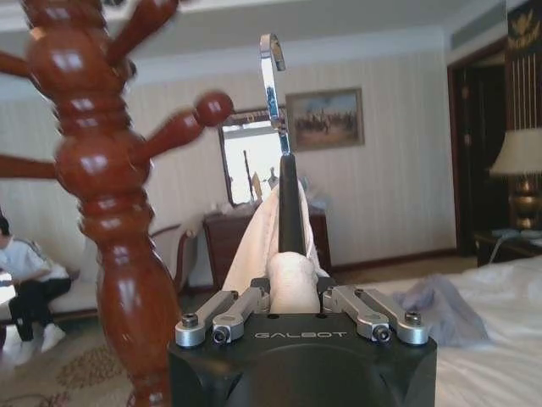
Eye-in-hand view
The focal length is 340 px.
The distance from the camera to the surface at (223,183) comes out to 3.5 metres.
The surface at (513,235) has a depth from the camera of 2.3 metres.
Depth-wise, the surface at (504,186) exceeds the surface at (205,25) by 0.7 metres.
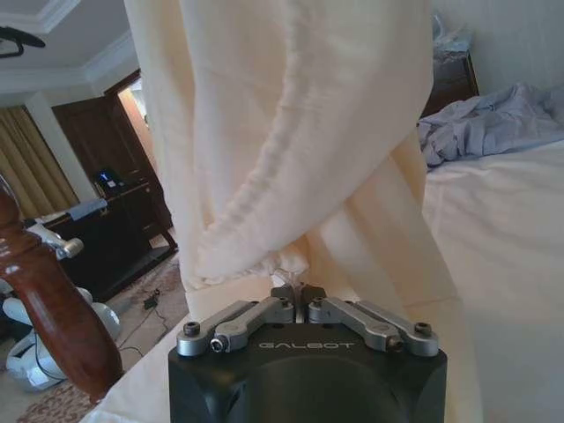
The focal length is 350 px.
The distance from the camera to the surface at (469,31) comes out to 2.5 metres.
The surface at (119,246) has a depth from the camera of 3.2 metres.
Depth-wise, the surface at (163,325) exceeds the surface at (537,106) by 1.2 metres.
